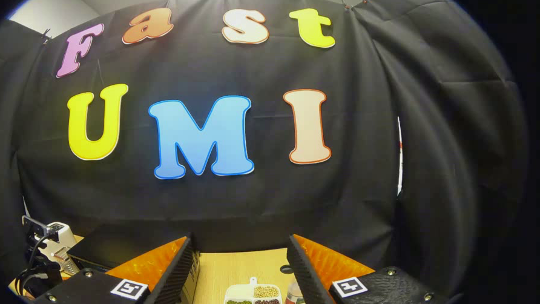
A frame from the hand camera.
How far is the surface at 135,130 from me, looking through this camera? Answer in a sentence.
From the viewpoint of this photo, the surface at 135,130 is 51.6cm away.

Check if the surface at 148,155 is closer to camera than the surface at 356,49. Return a boolean.
true

How far into the scene is the surface at 100,146, counting from the camera? Answer in a sentence.
Relative to the camera, the surface at 100,146 sits at a depth of 48.1cm.

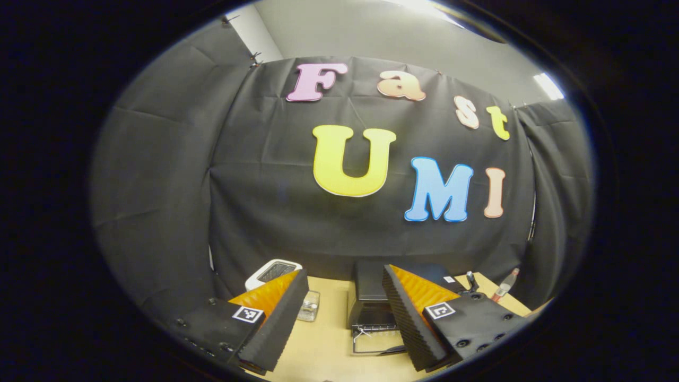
How far is the surface at 483,168 from me, looking through this camera? Answer in a sentence.
From the viewpoint of this photo, the surface at 483,168 is 64.4cm away.

How far into the scene is the surface at 345,256, counting from the camera? Answer in a sentence.
Relative to the camera, the surface at 345,256 sits at a depth of 68.5cm.

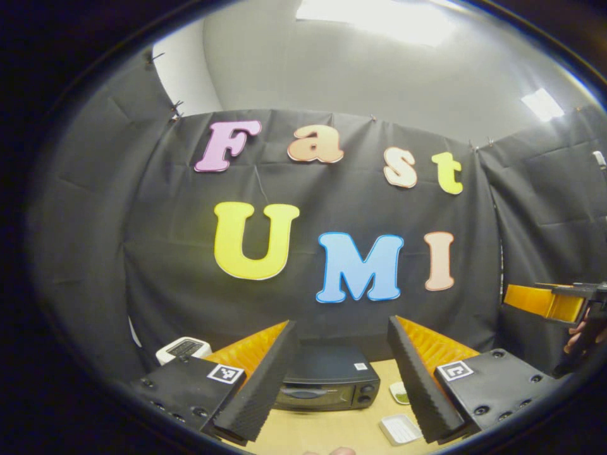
How far is the surface at 485,177 from me, looking through this camera? Answer in a sentence.
From the viewpoint of this photo, the surface at 485,177 is 53.8cm away.

How far into the scene is the surface at 399,155, counting from the camera? Answer in a sentence.
Relative to the camera, the surface at 399,155 sits at a depth of 62.4cm.

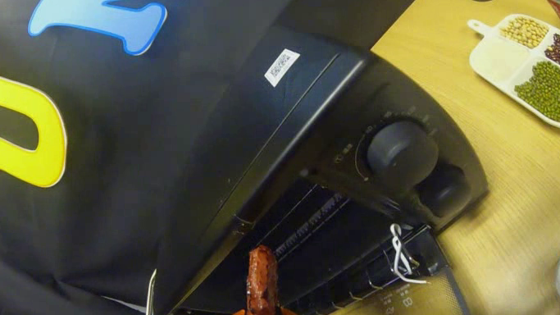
How far is the surface at 169,148 from me, looking through this camera? Answer in a sentence.
From the viewpoint of this photo, the surface at 169,148 is 43.5cm away.

How far into the scene is the surface at 235,216, counting from the camera? Answer in a sentence.
Relative to the camera, the surface at 235,216 sits at a depth of 14.4cm.

